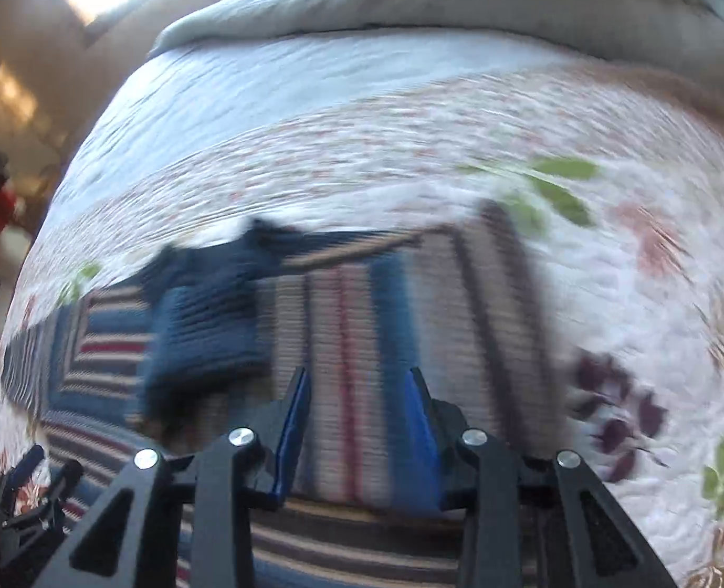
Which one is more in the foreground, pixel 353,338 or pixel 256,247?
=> pixel 353,338
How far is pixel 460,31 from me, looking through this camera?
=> 0.368 m
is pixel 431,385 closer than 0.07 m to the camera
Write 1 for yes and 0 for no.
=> 0
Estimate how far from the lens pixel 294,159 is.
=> 0.314 m
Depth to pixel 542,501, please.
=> 0.062 m
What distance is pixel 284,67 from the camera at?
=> 0.461 m
